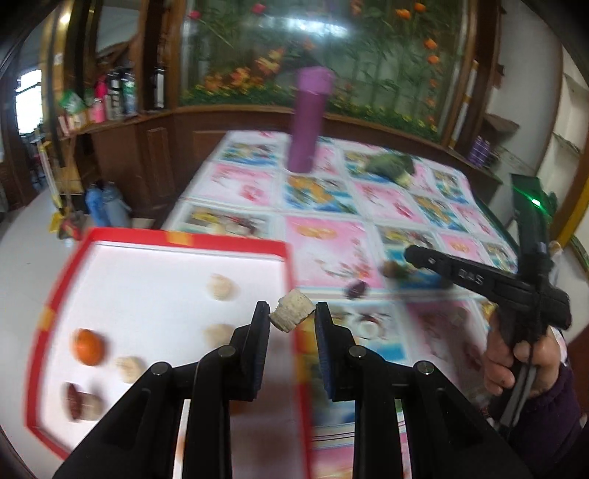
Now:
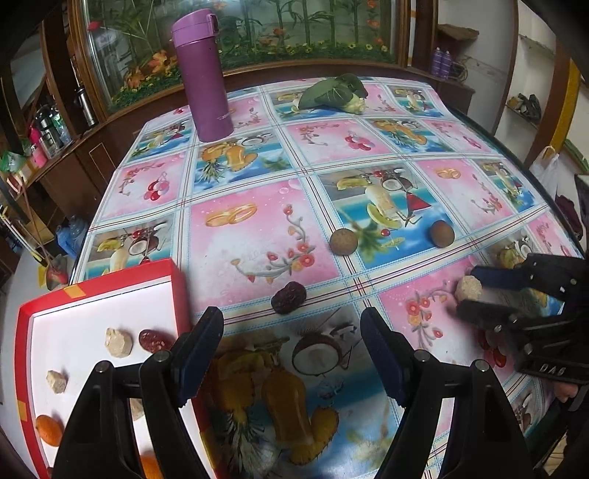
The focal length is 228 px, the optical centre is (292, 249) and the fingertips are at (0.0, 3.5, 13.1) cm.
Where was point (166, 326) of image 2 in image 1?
[267, 289]
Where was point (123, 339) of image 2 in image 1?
[229, 287]
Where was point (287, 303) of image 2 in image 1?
[356, 291]
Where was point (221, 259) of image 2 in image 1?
[308, 257]
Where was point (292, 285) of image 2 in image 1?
[361, 282]
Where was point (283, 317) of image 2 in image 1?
[349, 301]
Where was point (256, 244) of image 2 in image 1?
[333, 255]
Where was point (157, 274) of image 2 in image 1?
[268, 251]
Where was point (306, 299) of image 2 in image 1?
[363, 294]
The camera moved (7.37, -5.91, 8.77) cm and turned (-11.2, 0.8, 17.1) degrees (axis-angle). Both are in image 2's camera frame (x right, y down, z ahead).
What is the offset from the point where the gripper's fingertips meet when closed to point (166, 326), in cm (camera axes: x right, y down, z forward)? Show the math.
Same point in image 1: (267, 289)
Lens distortion: too large to triangulate
Estimated depth ≈ 15.0 cm
Right of the camera ≈ -9.7 cm
Down from the camera ≈ 6.0 cm
Offset = (right, down, depth) - fingertips = (-9.7, 6.0, 15.0) - (0.0, 3.5, 13.1) = (-9.7, 2.5, 1.9) cm
If I closed now, would that point be between the fingertips? no
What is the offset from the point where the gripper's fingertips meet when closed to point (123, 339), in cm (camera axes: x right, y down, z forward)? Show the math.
Same point in image 1: (229, 287)
Lens distortion: too large to triangulate
Estimated depth ≈ 12.7 cm
Right of the camera ≈ -12.8 cm
Down from the camera ≈ 6.8 cm
Offset = (right, down, depth) - fingertips = (-12.8, 6.8, 12.7) - (0.0, 3.5, 13.1) = (-12.8, 3.3, -0.4) cm
If I closed now, would that point be between the fingertips? no
